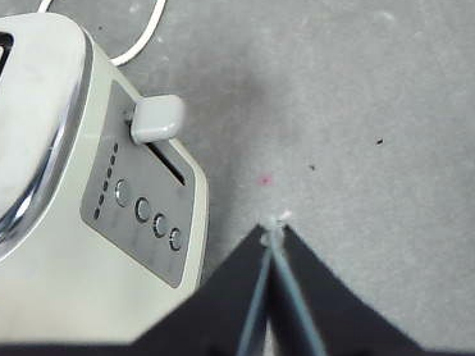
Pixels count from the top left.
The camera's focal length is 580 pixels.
The remaining forward travel before the fingers are even with the grey lever button is 17.9 cm.
Seen from the wrist camera, the grey lever button is offset from the fingertips by 6.8 cm to the left.
